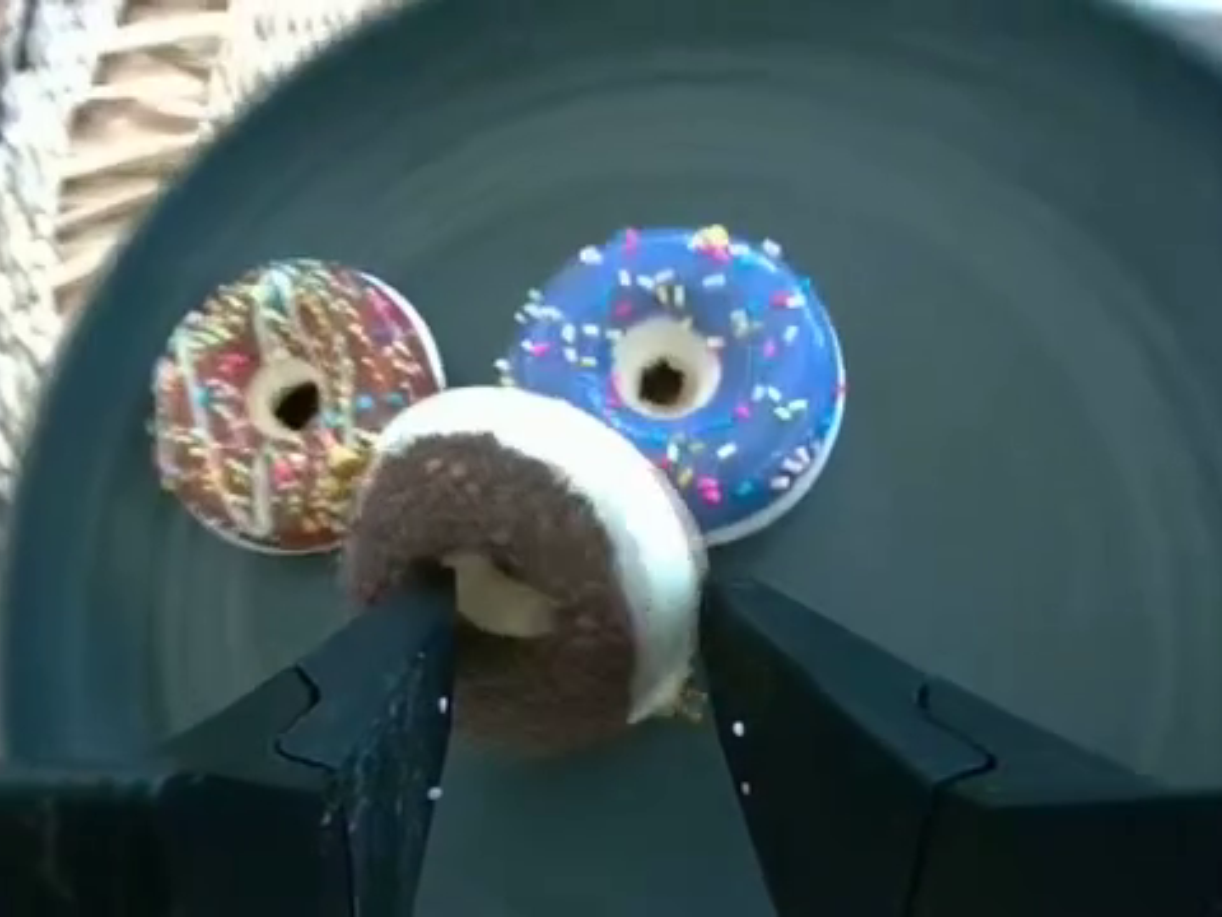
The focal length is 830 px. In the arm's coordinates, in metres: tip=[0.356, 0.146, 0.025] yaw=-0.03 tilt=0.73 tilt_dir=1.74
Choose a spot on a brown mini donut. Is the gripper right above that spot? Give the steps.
Brown mini donut: pixel (523, 592)
Spot straight below the gripper: (567, 611)
Gap right in the image: about -0.005 m
Gap up in the image: about 0.001 m
Image right, in the arm's axes = (cos(yaw), sin(yaw)) = (cos(-0.03), sin(-0.03)) = (1.000, -0.030)
Image up, in the arm's axes = (-sin(yaw), cos(yaw)) = (0.030, 1.000)
Move = gap right * image right + gap up * image up = -0.005 * (1.000, -0.030) + 0.001 * (0.030, 1.000) = (-0.005, 0.001) m
Target = tip + move = (0.356, 0.146) + (-0.005, 0.001) = (0.351, 0.147) m
Length of the move = sqrt((-0.005)^2 + 0.001^2) = 0.005 m
Lined up (within 0.02 m)? 0.005 < 0.02, so yes
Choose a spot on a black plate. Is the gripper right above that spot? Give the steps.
Black plate: pixel (994, 510)
Spot straight below the gripper: (567, 611)
Gap right in the image: about 0.062 m
Gap up in the image: about 0.017 m
Image right, in the arm's axes = (cos(yaw), sin(yaw)) = (cos(-0.03), sin(-0.03)) = (1.000, -0.030)
Image up, in the arm's axes = (-sin(yaw), cos(yaw)) = (0.030, 1.000)
Move = gap right * image right + gap up * image up = 0.062 * (1.000, -0.030) + 0.017 * (0.030, 1.000) = (0.063, 0.015) m
Target = tip + move = (0.356, 0.146) + (0.063, 0.015) = (0.419, 0.161) m
Length of the move = sqrt(0.063^2 + 0.015^2) = 0.065 m
Lined up (within 0.02 m)? 0.065 >= 0.02, so no
